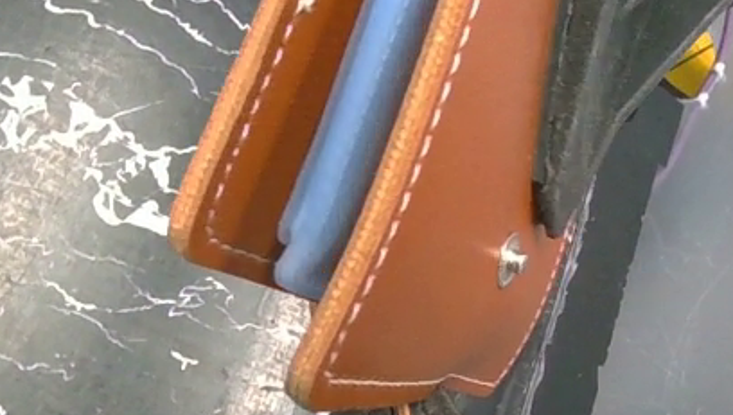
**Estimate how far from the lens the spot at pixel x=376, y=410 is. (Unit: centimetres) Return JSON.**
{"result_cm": 11.2}

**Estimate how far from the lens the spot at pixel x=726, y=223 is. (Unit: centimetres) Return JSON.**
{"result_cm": 64.7}

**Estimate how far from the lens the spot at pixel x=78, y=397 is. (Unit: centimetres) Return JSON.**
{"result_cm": 43.0}

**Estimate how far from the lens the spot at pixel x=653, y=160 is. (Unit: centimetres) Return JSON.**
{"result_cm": 62.9}

